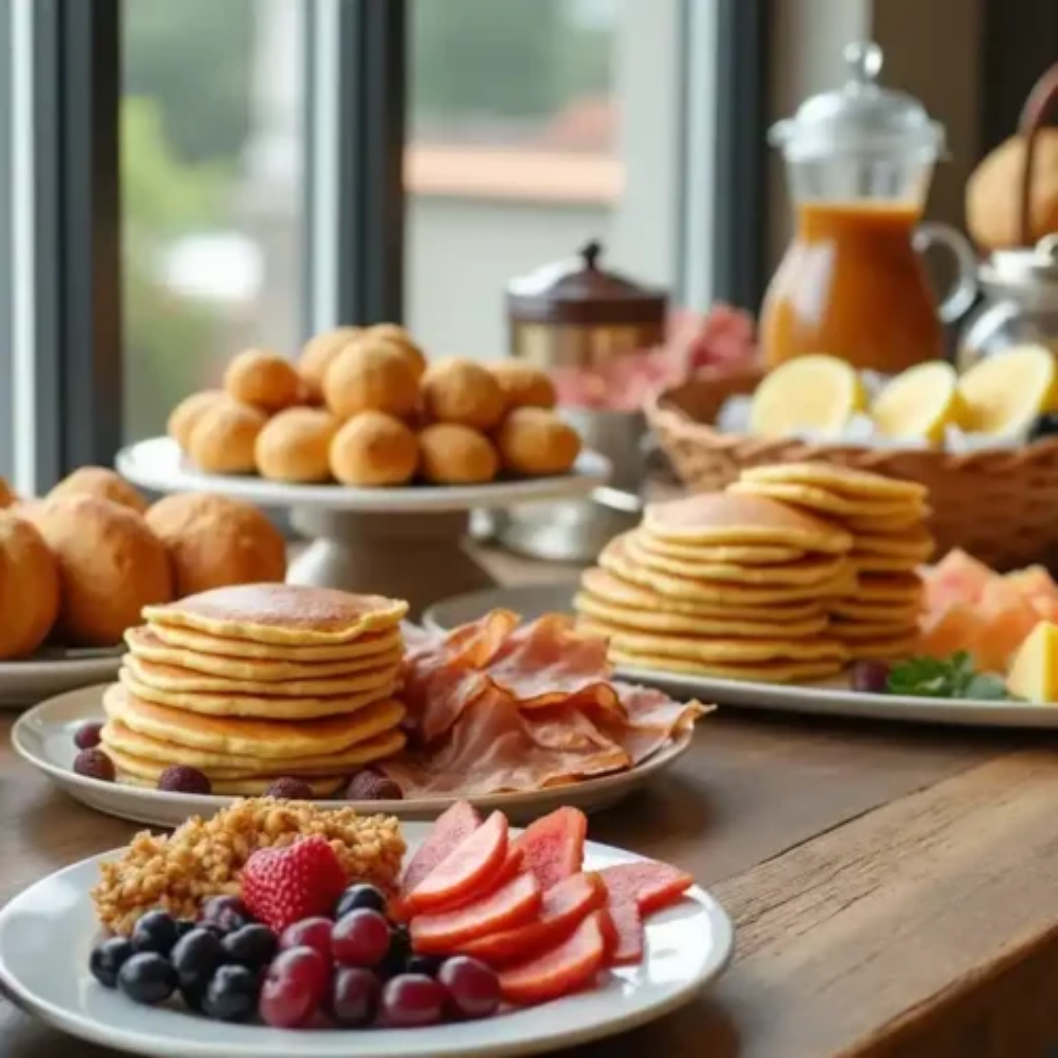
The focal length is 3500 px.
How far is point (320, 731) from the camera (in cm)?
141.3
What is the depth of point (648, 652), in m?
1.644
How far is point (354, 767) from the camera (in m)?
1.424
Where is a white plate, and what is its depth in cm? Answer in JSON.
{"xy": [176, 807], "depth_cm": 139.0}
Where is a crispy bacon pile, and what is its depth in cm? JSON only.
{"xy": [521, 712], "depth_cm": 148.5}
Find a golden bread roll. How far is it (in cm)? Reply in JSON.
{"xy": [102, 566], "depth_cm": 160.4}
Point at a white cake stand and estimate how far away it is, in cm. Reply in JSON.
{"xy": [371, 519], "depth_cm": 184.0}
